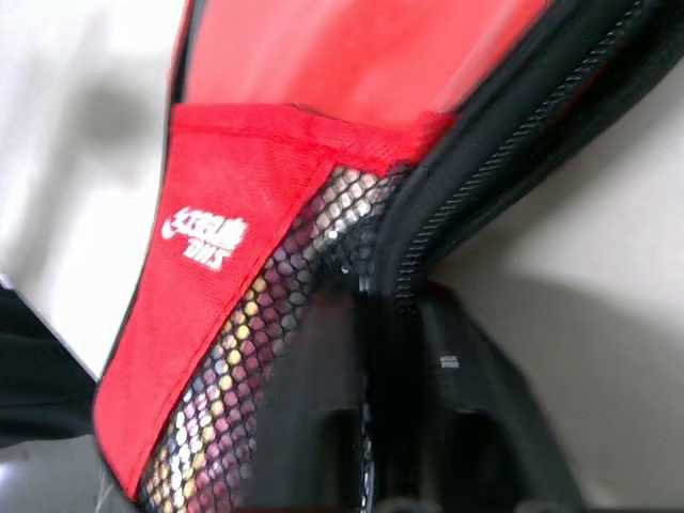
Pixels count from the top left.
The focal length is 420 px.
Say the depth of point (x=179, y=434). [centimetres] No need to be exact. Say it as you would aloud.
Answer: ten centimetres
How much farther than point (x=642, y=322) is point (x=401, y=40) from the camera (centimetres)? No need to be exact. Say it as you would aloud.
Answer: two centimetres
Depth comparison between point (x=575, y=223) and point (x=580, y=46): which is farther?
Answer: point (x=575, y=223)
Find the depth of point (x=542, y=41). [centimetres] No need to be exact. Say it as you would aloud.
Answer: six centimetres
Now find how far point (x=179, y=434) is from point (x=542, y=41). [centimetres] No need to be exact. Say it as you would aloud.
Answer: eleven centimetres
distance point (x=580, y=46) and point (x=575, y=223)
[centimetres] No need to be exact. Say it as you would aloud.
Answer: three centimetres
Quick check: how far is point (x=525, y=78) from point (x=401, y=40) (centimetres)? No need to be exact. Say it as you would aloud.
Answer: four centimetres
